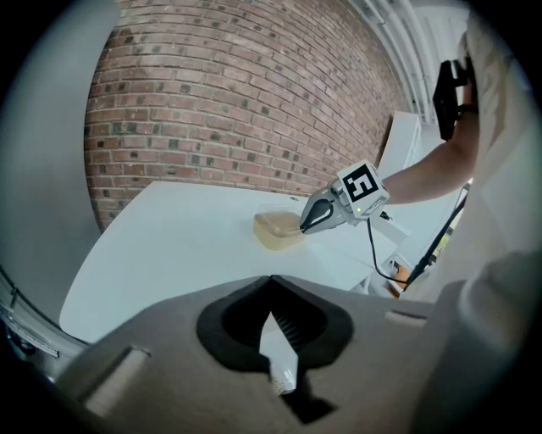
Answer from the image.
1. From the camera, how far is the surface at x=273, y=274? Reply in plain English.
Measured from the camera, the surface at x=273, y=274 is 9.6 inches away.
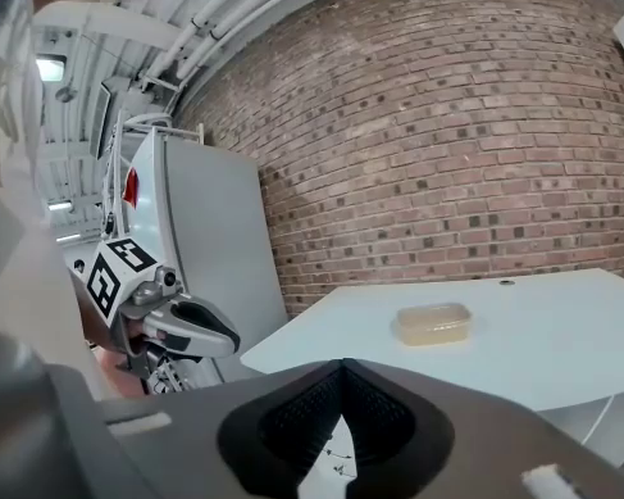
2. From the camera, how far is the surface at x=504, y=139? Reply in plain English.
Measured from the camera, the surface at x=504, y=139 is 18.2 inches away.
